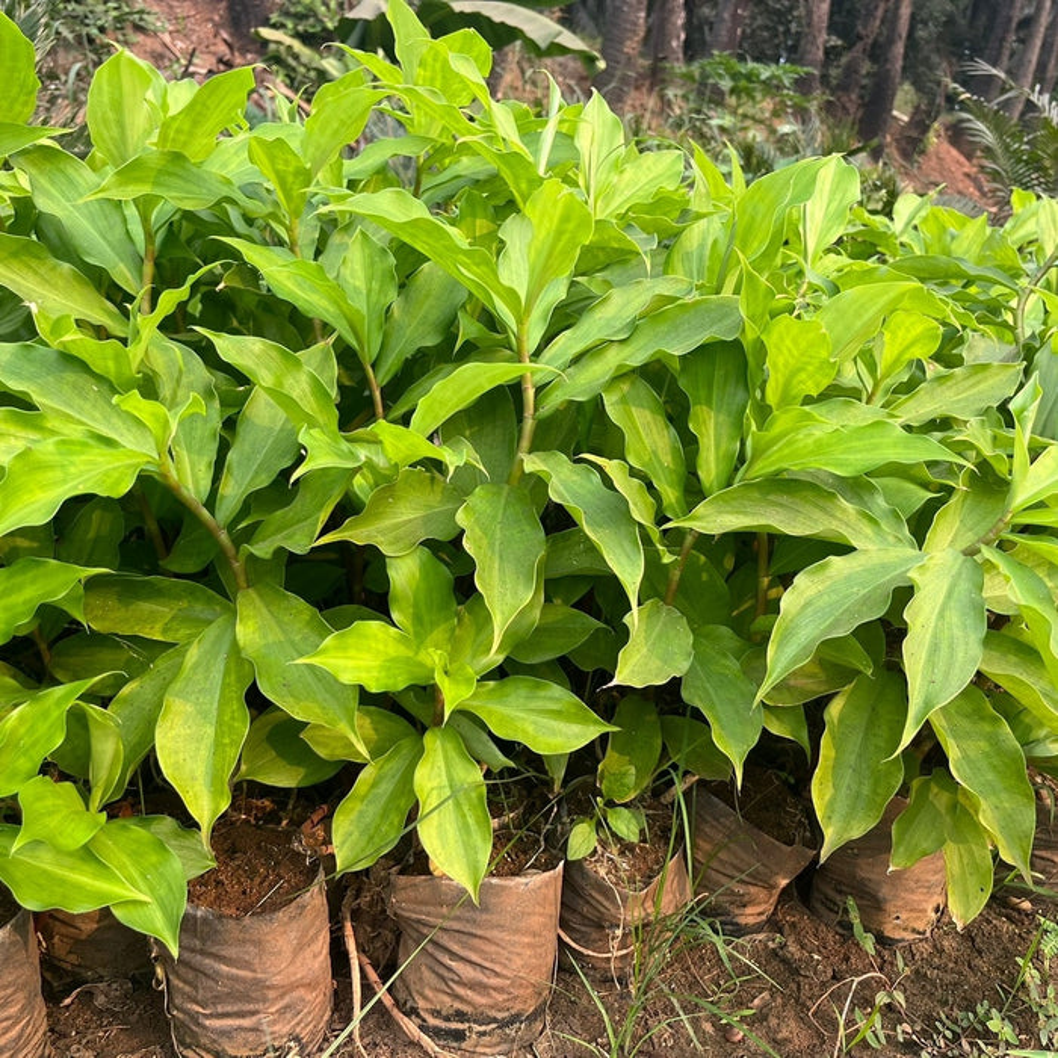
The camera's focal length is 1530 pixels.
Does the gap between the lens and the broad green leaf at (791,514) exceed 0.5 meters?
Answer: Yes
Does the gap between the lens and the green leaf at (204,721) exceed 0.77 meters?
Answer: Yes
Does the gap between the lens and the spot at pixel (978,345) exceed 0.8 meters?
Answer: Yes
